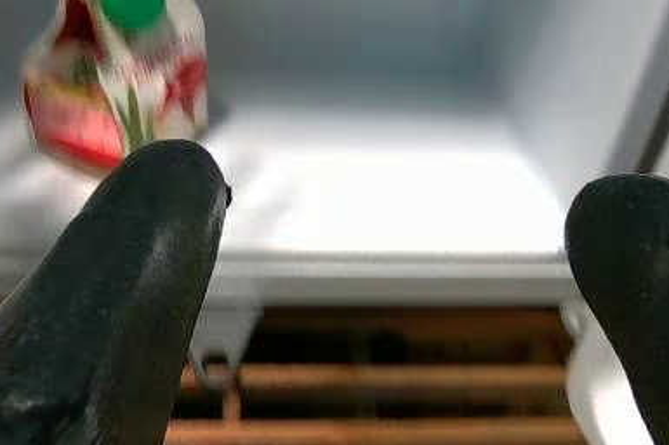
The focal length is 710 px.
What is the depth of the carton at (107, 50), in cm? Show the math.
Physical span ≈ 8.5 cm
Endpoints: (24, 58), (206, 41)
Span in pixels = √((206 - 24)² + (58 - 41)²) = 183 px
Distance from the camera = focal length · physical span / span in pixels = 710 · 8.5 / 183 = 33.0 cm
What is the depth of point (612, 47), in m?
0.318
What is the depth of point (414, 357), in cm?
34.8
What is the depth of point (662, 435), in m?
0.079
